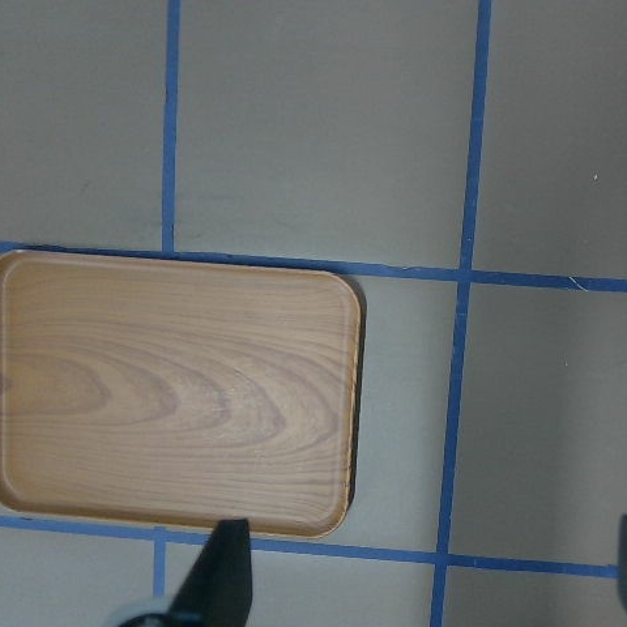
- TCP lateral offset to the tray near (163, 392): left: 19.9cm
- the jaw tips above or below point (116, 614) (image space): above
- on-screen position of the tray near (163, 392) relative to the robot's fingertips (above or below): above
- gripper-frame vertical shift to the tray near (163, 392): down: 4.6cm
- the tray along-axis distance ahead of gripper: 34.2cm
